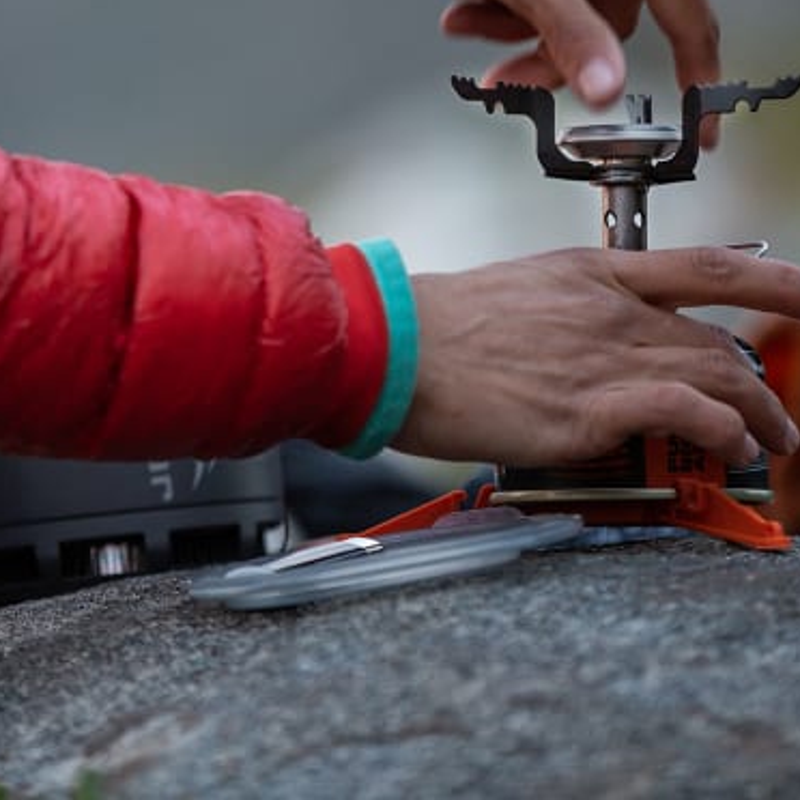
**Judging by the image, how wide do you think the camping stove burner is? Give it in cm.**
14 centimeters

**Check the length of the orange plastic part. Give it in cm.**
17 centimeters

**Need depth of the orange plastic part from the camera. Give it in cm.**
121 centimeters

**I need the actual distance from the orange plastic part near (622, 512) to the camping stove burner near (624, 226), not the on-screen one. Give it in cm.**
11 centimeters

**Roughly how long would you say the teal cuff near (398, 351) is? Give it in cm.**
7 centimeters

